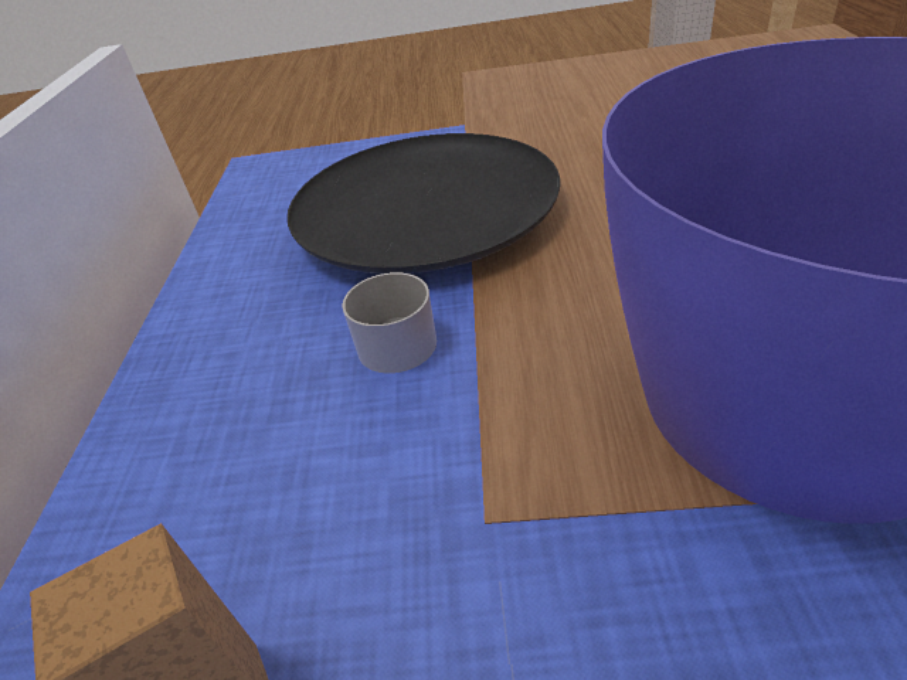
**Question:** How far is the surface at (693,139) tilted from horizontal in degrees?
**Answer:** 82 deg

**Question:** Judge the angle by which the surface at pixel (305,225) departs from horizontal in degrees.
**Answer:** 31 deg

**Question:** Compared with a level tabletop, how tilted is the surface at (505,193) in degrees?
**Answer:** 0 deg

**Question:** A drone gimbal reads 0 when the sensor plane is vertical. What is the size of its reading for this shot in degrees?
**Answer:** 40 deg

